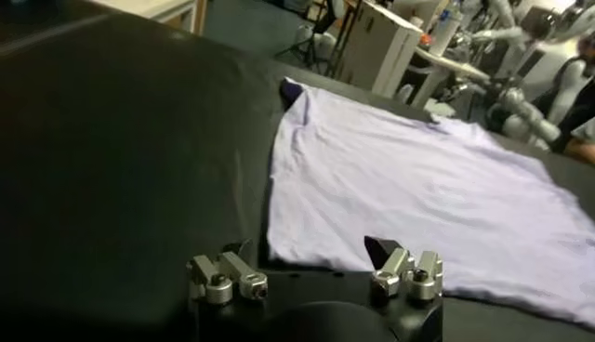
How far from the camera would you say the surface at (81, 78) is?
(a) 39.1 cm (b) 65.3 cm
a
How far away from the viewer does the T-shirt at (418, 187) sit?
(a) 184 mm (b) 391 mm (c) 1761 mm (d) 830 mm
b
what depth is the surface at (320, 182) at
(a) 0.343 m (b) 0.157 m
a
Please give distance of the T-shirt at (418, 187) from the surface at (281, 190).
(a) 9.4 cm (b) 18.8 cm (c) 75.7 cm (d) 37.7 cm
b
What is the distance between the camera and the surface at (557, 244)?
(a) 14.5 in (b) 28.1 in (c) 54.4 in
a
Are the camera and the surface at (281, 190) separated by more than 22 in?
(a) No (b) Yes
a
